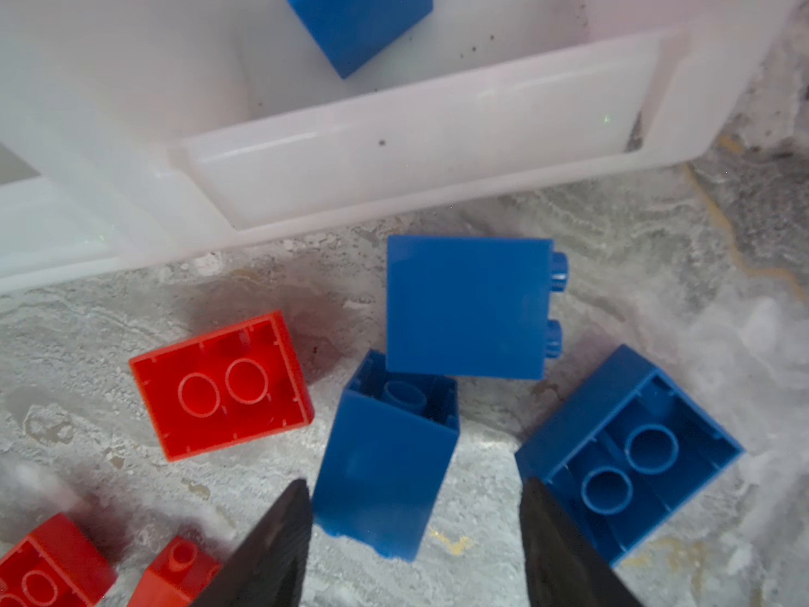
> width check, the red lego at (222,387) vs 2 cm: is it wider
yep
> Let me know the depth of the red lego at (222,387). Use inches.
Roughly 4.3 in.
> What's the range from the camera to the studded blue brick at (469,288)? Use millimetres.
Looks like 86 mm.
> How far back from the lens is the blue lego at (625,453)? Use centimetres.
Roughly 9.9 cm from the viewpoint.
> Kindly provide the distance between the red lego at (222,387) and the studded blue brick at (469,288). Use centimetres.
Approximately 7.9 cm.
